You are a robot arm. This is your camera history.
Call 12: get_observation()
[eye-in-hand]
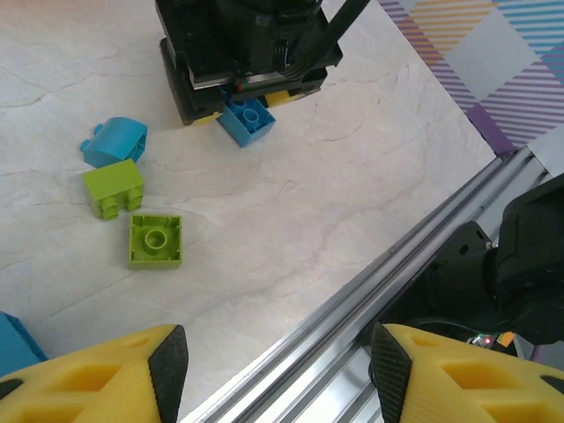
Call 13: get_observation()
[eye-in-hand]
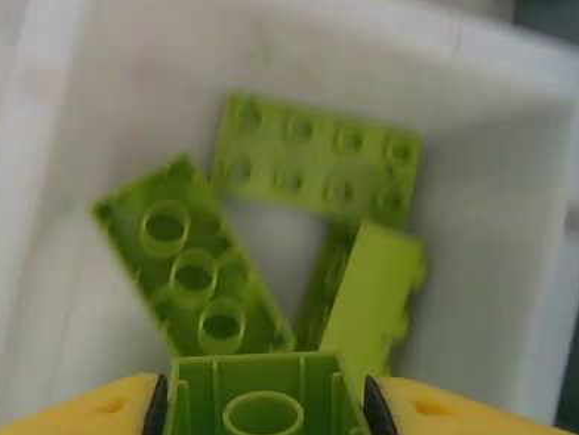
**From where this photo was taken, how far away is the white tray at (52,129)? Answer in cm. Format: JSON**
{"result_cm": 10.4}

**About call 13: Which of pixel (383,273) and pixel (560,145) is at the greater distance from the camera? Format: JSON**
{"result": "pixel (383,273)"}

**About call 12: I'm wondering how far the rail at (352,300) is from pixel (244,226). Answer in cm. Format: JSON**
{"result_cm": 10.7}

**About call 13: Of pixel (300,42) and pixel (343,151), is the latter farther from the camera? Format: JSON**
{"result": true}

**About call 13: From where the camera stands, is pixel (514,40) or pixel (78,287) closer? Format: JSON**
{"result": "pixel (514,40)"}

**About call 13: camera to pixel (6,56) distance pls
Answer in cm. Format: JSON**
{"result_cm": 17.1}

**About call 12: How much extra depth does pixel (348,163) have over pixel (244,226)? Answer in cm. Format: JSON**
{"result_cm": 7.0}

